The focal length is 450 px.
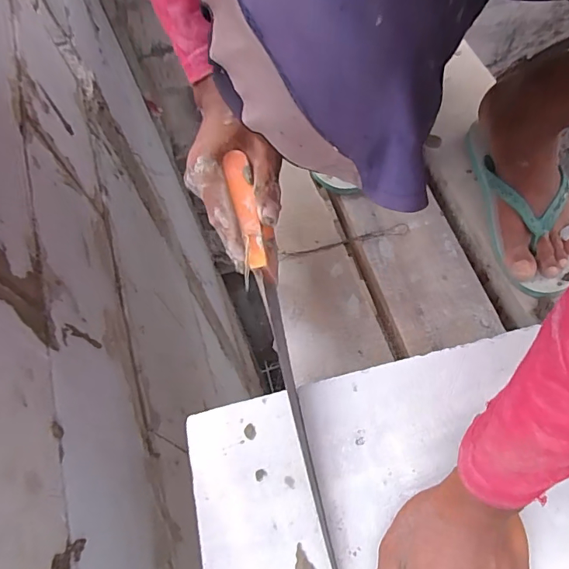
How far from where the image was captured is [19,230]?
1.561 feet

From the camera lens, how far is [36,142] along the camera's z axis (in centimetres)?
61.3

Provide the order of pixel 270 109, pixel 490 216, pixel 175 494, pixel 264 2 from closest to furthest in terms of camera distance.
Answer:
pixel 264 2 → pixel 270 109 → pixel 490 216 → pixel 175 494

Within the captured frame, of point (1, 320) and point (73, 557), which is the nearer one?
point (73, 557)

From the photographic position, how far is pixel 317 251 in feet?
1.814

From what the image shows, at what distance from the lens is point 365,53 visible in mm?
215

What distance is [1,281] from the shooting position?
0.407 meters

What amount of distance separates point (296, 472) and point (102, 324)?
0.336 meters

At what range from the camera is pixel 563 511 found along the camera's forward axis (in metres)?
0.302

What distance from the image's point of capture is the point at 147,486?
21.05 inches

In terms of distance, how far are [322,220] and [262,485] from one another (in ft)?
1.087

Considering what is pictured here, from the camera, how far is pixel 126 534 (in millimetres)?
436

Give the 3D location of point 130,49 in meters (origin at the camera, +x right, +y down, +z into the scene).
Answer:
(-0.554, -0.876, 1.952)

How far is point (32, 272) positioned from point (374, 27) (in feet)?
1.284

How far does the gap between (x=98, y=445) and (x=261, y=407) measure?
0.599 feet

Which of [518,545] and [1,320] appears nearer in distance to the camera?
[518,545]

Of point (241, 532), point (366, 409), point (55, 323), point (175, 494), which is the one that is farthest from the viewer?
point (175, 494)

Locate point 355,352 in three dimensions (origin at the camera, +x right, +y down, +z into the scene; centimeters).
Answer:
(8.2, 7.7, 48.0)

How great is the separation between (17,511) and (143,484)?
235 millimetres

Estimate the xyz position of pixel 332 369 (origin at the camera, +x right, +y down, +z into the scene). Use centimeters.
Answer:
(5.6, 9.4, 47.3)

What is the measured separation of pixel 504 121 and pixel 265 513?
48.2 cm

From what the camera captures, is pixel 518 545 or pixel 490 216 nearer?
pixel 518 545

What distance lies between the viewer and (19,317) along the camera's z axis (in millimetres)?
413
